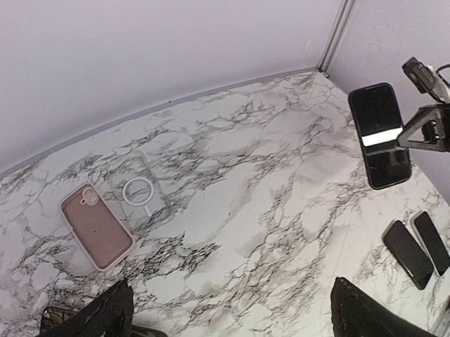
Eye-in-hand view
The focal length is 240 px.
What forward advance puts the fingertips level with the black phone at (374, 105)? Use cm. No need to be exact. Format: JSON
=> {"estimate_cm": 24}
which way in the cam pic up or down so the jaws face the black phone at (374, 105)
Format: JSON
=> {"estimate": "up"}
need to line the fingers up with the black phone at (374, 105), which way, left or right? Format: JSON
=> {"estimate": "right"}
